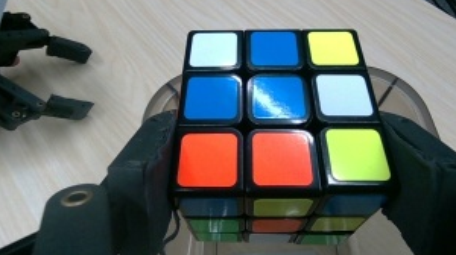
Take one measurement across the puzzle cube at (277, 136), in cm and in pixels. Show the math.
Actual size ≈ 5.4 cm
Endpoints: (177, 136), (383, 136)
Size in pixels = 383 − 177 = 206 px
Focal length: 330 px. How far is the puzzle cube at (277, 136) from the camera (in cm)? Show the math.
Distance from the camera = focal length × actual size / size in pixels = 330 × 5.4 / 206 = 8.7 cm
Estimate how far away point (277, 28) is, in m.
0.40
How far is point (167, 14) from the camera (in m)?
0.41
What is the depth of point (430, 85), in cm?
35.7
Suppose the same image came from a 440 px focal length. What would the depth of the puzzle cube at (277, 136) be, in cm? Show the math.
Distance from the camera = focal length × actual size / size in pixels = 440 × 5.4 / 206 = 11.5 cm
